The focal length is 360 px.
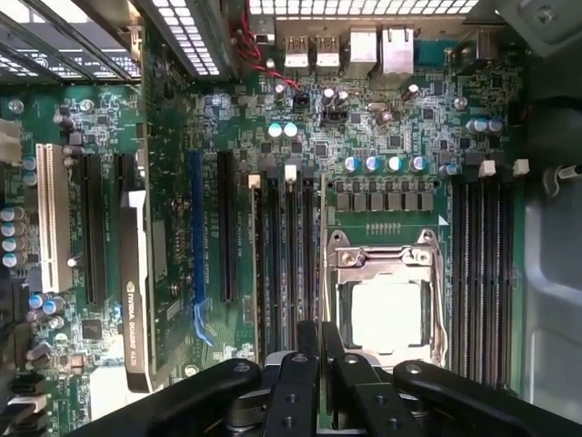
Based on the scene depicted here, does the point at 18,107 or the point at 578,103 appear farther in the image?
the point at 18,107

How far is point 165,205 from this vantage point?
0.166m

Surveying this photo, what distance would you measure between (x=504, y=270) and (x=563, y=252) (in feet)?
0.107

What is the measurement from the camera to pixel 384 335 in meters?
0.219

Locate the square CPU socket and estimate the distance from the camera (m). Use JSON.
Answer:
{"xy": [387, 305], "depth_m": 0.218}

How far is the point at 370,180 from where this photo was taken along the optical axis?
221 millimetres

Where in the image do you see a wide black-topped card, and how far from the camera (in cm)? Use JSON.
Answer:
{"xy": [136, 282], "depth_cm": 15.1}

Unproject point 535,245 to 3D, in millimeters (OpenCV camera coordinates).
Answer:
(153, 14, 221)

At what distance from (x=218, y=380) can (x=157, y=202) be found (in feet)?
0.296

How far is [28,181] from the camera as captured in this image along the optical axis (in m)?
0.209

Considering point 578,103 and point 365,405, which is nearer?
point 365,405

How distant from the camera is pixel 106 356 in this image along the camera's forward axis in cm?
22.2

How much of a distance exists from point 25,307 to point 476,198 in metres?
0.282

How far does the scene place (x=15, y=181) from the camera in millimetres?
214

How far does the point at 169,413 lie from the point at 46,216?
174 millimetres

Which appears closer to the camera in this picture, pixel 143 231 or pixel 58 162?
pixel 143 231

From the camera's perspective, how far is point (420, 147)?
22.1cm

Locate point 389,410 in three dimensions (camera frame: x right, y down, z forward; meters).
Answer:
(0.022, 0.041, 0.079)

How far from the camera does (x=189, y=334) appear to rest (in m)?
0.201
